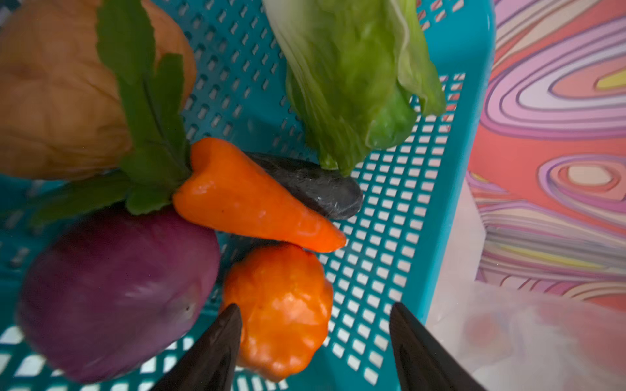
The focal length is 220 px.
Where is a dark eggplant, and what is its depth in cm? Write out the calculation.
Pixel: (331, 193)
Opposite edges: (247, 153), (360, 208)
Size in the image = sqrt((360 - 247)^2 + (208 - 153)^2) = 126 px
Physical size ≈ 10.2 cm
Distance from the camera = focal length * physical size / size in the image = 220 * 10.2 / 126 = 17.8 cm
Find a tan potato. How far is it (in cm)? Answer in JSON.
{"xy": [64, 132], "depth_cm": 7.6}
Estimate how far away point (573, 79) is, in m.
0.304
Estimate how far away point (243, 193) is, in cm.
10.4
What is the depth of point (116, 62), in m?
0.075
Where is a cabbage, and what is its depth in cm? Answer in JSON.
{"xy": [355, 49], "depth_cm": 10.7}
